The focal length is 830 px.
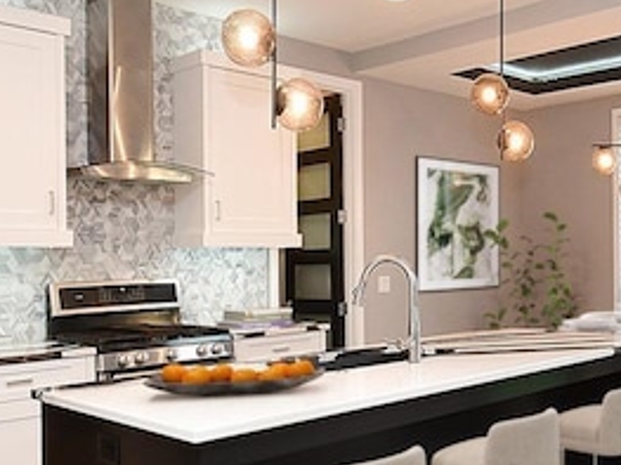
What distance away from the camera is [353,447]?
108 inches

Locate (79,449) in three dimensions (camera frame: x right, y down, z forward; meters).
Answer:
(-0.64, 0.63, 2.53)

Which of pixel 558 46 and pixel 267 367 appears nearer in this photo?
pixel 267 367

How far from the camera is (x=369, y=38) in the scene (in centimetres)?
573

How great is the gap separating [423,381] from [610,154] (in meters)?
3.18

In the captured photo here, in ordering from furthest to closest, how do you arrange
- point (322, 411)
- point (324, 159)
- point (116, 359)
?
point (324, 159) > point (116, 359) > point (322, 411)

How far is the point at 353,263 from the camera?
6006mm

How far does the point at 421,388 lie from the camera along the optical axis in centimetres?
241

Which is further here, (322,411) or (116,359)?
(116,359)

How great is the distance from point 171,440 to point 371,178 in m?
4.22

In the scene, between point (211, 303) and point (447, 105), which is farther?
point (447, 105)

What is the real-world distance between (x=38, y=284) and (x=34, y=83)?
1.03 metres

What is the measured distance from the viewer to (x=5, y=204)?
13.8 feet

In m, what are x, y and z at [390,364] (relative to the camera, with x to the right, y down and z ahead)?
(0.29, 0.48, 3.00)

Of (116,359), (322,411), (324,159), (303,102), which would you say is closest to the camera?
(322,411)

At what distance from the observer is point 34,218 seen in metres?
4.29

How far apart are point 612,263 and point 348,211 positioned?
234 centimetres

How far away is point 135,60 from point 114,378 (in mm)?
1703

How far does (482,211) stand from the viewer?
6956 millimetres

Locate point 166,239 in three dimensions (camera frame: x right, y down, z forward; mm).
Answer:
(-803, 51, 5133)

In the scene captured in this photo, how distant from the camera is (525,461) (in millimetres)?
2488

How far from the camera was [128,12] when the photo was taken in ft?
15.6

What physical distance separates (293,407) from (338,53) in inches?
167
